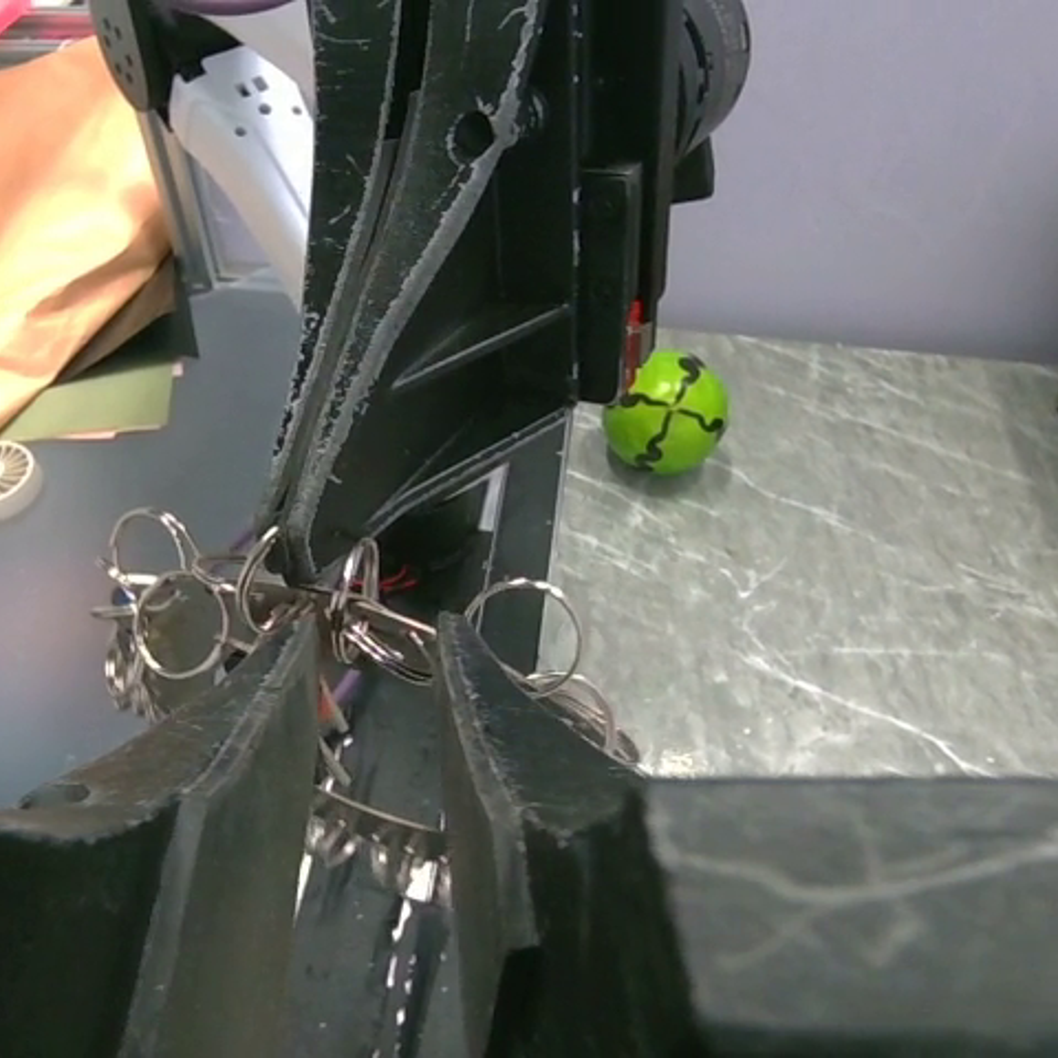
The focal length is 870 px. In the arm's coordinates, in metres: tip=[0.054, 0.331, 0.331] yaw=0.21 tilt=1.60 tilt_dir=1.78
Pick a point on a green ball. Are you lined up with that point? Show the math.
Green ball: at (664, 428)
Spot straight below the gripper: (426, 1037)
Offset right in the image ≈ 0.155 m
Offset up in the image ≈ 0.327 m
Image right, in the arm's axes = (cos(yaw), sin(yaw)) = (cos(0.21), sin(0.21)) = (0.978, 0.208)
Image up, in the arm's axes = (-sin(yaw), cos(yaw)) = (-0.208, 0.978)
Move = offset right × image right + offset up × image up = 0.155 × (0.978, 0.208) + 0.327 × (-0.208, 0.978) = (0.084, 0.352) m
New position = tip + move = (0.054, 0.331) + (0.084, 0.352) = (0.138, 0.683) m
Distance to move = √(0.084² + 0.352²) = 0.362 m
Lined up (within 0.02 m)? 0.362 ≥ 0.02, so no
